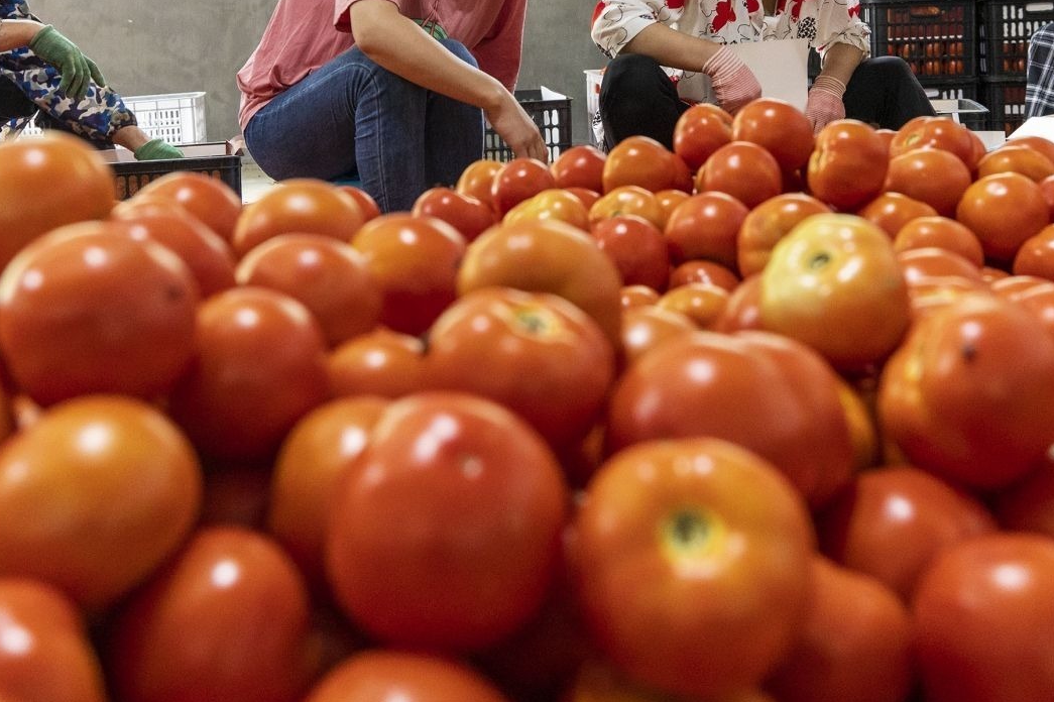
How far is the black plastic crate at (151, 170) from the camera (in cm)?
260.5
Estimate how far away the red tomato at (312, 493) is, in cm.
60.3
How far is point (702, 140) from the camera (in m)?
1.642
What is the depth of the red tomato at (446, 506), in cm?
53.7
